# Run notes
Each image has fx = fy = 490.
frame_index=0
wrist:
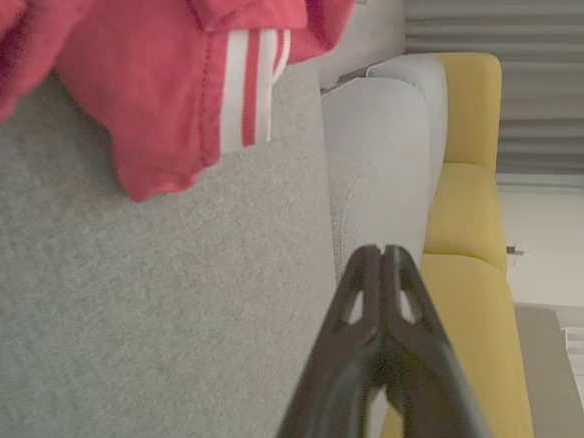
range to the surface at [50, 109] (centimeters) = 14.2
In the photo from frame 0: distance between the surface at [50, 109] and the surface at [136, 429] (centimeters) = 11.0
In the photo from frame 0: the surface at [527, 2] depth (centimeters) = 308.9
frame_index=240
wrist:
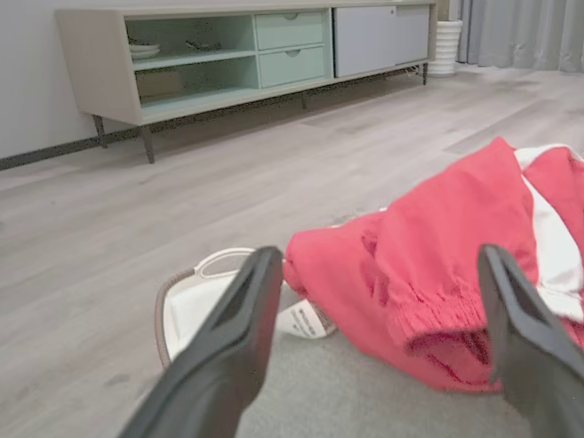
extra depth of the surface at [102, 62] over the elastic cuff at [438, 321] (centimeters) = 151.7
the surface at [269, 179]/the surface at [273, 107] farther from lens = surface at [273, 107]
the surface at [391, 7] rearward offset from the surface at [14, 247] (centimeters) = 121.3
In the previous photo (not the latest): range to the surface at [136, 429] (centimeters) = 17.9
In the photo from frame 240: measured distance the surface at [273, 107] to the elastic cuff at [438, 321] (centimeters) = 244.1
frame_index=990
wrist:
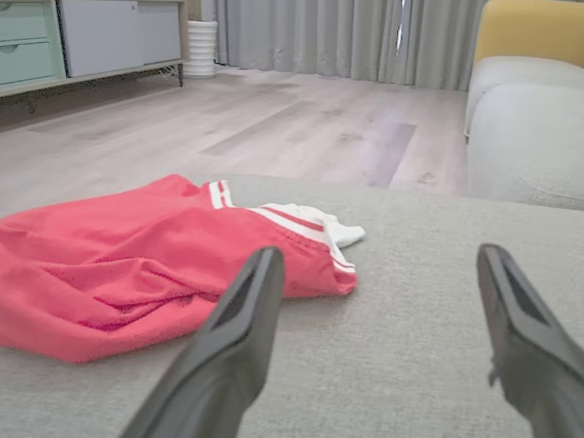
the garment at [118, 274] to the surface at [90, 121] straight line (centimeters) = 209.9
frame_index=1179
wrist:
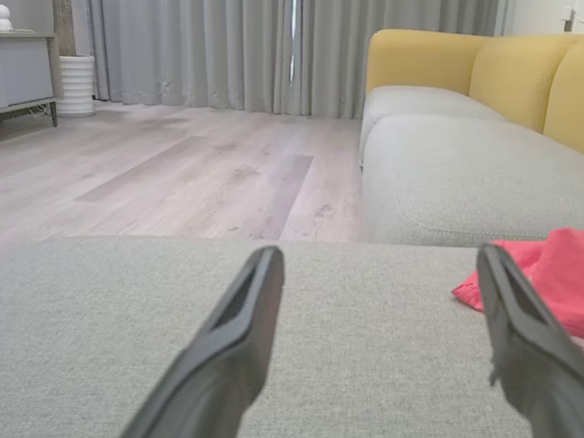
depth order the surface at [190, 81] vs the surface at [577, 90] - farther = surface at [190, 81]
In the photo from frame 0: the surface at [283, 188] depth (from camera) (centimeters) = 29.7
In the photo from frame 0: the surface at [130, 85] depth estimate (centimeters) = 12.7
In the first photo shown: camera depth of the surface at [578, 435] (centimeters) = 127.0
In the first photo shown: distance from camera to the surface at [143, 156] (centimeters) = 13.9
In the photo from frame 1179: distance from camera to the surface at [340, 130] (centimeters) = 327.6
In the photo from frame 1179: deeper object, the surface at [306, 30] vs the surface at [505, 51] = surface at [306, 30]
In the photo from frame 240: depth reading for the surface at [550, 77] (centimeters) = 306.2
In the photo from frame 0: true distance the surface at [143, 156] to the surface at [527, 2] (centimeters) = 367.4
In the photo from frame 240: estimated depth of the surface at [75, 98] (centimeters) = 194.3
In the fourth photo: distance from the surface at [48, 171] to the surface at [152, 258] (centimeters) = 182.7
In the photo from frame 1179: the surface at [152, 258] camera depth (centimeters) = 47.6
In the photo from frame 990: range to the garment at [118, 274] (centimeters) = 31.2
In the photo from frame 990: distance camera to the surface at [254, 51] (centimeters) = 395.3
